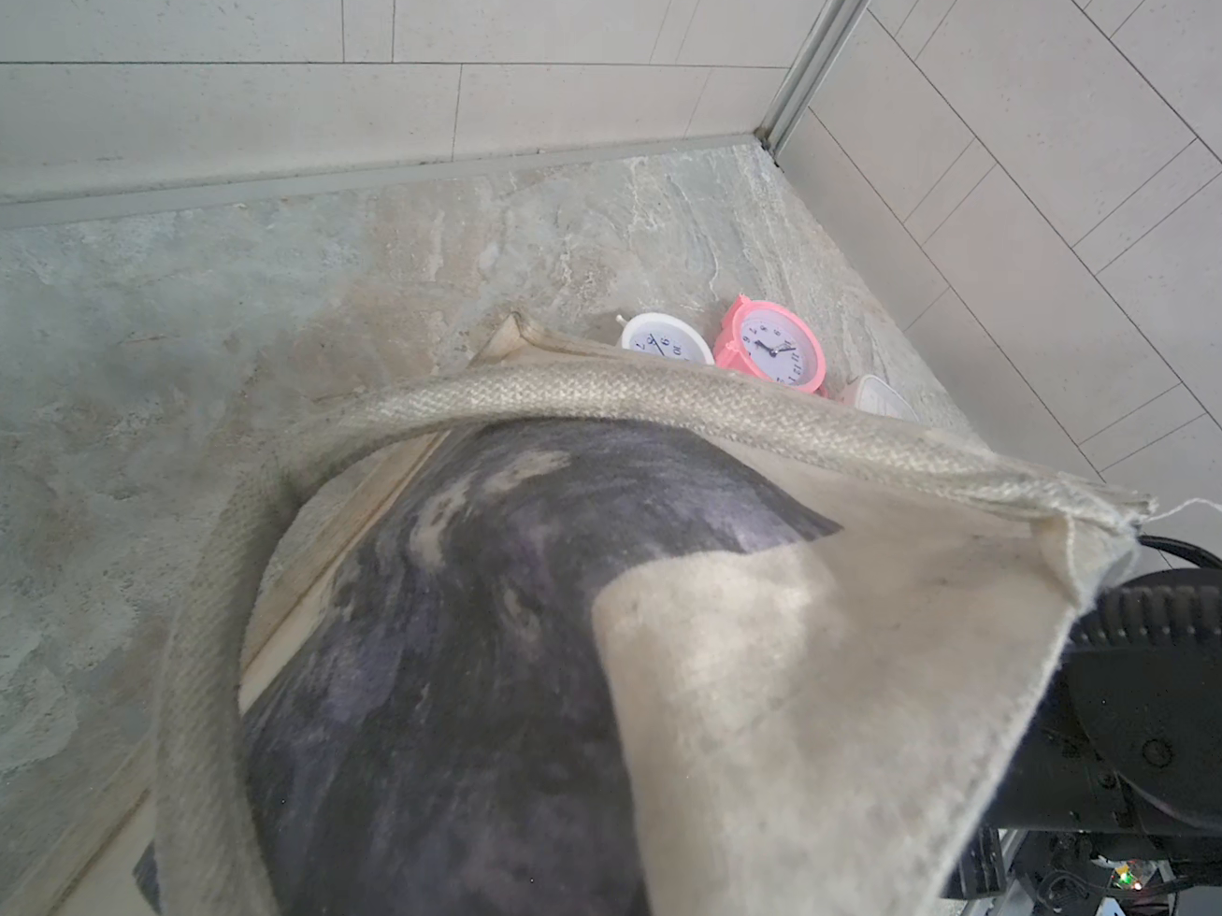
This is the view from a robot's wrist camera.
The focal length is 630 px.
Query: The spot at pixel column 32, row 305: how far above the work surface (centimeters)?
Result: The spot at pixel column 32, row 305 is 0.0 centimetres above the work surface.
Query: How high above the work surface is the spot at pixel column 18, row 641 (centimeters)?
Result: Measured up from the work surface, the spot at pixel column 18, row 641 is at 0.0 centimetres.
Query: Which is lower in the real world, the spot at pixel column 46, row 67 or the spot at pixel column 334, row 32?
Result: The one that's lower is the spot at pixel column 46, row 67.
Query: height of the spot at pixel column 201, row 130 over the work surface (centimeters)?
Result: Measured up from the work surface, the spot at pixel column 201, row 130 is at 2.7 centimetres.
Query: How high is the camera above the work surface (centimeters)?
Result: The camera is 40.9 centimetres above the work surface.
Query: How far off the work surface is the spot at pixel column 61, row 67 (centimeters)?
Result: The spot at pixel column 61, row 67 is 6.9 centimetres above the work surface.
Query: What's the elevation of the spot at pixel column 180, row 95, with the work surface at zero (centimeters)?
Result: Measured up from the work surface, the spot at pixel column 180, row 95 is at 5.2 centimetres.
